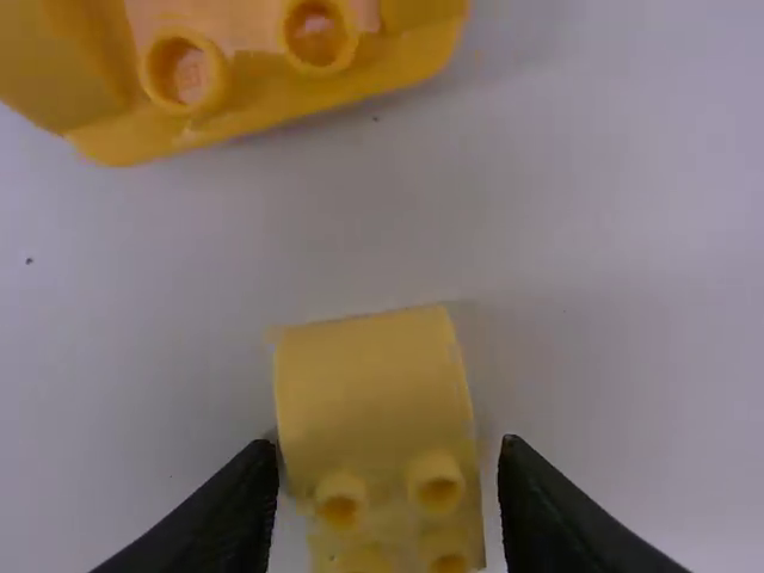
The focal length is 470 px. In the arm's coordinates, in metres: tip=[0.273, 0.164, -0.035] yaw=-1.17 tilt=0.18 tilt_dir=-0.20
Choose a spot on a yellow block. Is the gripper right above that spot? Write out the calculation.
Yellow block: pixel (376, 387)
Spot straight below the gripper: (386, 463)
Gap right in the picture ≈ -0.002 m
Gap up in the picture ≈ 0.024 m
Picture right, in the arm's axes = (cos(yaw), sin(yaw)) = (cos(-1.17), sin(-1.17)) = (0.390, -0.921)
Picture up, in the arm's axes = (-sin(yaw), cos(yaw)) = (0.921, 0.390)
Move = gap right × picture right + gap up × picture up = -0.002 × (0.390, -0.921) + 0.024 × (0.921, 0.390) = (0.021, 0.011) m
New position = tip + move = (0.273, 0.164) + (0.021, 0.011) = (0.294, 0.175) m
Distance to move = √(0.021² + 0.011²) = 0.024 m
Lined up (within 0.02 m)? 0.024 ≥ 0.02, so no
